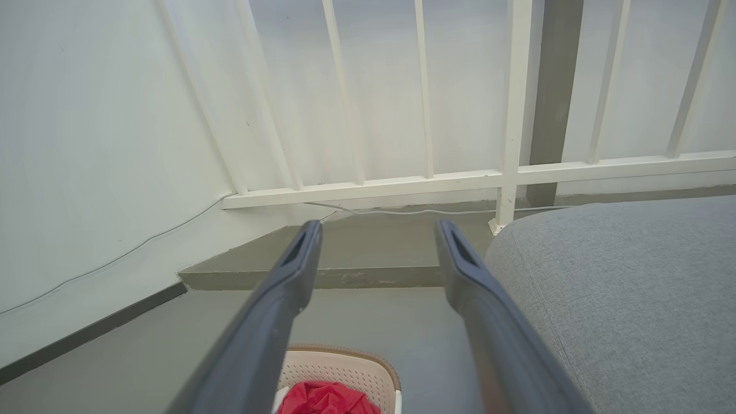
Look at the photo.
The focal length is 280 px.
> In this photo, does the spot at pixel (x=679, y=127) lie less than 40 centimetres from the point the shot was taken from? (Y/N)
N
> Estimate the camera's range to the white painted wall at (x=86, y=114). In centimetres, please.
around 64.6 centimetres
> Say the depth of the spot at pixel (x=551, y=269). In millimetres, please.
around 327 millimetres
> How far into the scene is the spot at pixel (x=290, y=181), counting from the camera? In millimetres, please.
around 908 millimetres
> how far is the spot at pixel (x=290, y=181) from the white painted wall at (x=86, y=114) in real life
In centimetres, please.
around 52.1 centimetres
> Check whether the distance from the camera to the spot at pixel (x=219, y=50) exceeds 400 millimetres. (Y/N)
Y
